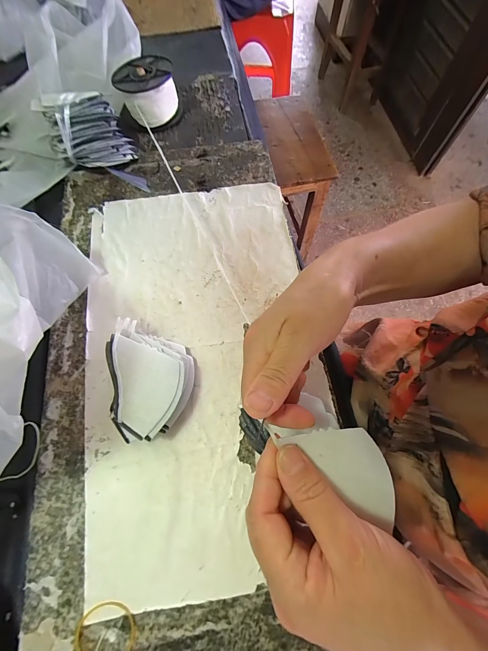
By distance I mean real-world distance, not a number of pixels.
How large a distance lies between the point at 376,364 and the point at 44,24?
65.8 cm

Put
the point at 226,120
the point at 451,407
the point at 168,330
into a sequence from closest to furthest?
the point at 451,407
the point at 168,330
the point at 226,120

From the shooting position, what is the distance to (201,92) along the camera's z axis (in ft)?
1.651

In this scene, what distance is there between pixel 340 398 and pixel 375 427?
61 millimetres

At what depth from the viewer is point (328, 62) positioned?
5.761 feet

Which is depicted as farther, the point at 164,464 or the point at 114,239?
the point at 114,239

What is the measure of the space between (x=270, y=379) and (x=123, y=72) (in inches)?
20.14

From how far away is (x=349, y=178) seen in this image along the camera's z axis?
1.442 m

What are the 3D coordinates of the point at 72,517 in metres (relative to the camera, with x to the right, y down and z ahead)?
(-0.155, 0.173, 0.264)

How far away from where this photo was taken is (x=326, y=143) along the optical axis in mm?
1532

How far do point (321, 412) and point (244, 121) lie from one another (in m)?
0.478

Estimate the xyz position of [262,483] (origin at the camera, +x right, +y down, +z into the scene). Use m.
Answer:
(0.011, 0.094, 0.175)

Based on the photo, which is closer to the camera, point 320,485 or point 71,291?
point 320,485

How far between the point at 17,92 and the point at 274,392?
0.575m

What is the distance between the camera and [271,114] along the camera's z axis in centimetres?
84.6

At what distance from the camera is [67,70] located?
0.431 meters

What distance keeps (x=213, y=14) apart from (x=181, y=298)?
662 millimetres

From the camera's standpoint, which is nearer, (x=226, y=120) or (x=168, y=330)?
(x=168, y=330)

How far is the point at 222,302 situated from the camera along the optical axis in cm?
34.5

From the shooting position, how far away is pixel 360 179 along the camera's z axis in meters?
1.438

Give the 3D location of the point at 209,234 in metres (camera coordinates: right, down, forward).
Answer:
(-0.045, -0.118, 0.381)

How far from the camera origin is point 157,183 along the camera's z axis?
0.417 m

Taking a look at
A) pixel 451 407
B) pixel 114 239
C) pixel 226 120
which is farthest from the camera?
pixel 226 120
